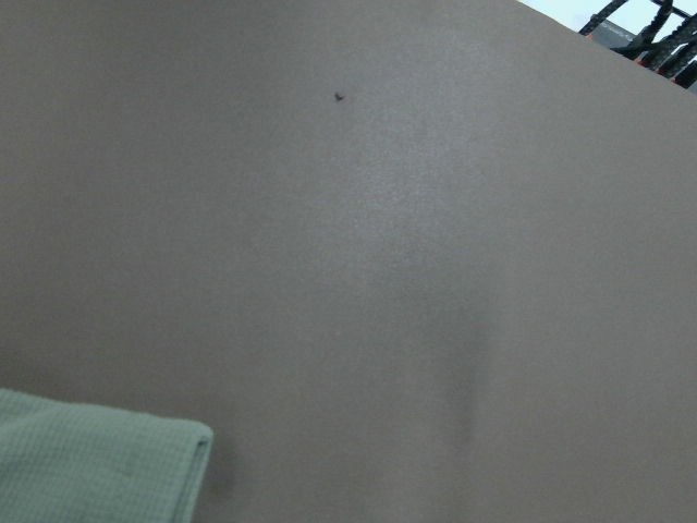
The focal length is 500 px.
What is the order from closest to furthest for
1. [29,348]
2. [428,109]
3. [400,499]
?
[29,348] → [400,499] → [428,109]

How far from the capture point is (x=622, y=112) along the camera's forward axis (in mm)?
235

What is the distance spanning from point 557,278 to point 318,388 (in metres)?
0.110

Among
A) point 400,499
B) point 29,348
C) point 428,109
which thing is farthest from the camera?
point 428,109

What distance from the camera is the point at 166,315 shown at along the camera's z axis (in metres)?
0.168

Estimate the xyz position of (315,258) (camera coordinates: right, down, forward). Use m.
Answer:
(-0.013, 0.000, 0.185)

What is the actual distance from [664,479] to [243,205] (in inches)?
8.11

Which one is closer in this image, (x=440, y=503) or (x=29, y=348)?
(x=29, y=348)

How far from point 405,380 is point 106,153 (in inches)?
5.22

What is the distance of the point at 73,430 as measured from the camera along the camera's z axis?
0.146 m

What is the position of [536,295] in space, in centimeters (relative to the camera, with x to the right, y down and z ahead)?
(7.7, 1.5, 20.7)

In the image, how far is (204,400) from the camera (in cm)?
16.7

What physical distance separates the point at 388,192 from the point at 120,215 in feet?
0.318

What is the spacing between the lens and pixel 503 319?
202mm

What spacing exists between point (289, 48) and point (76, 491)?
16.6 centimetres

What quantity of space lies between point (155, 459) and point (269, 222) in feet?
0.278

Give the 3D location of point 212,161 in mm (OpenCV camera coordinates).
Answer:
(-49, -35, 180)

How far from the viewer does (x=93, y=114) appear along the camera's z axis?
17.2cm

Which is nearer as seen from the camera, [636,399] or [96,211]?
[96,211]

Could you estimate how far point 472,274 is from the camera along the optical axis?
0.201m

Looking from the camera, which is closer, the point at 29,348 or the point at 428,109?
the point at 29,348

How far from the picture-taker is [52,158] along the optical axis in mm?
166

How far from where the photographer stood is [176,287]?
0.170m
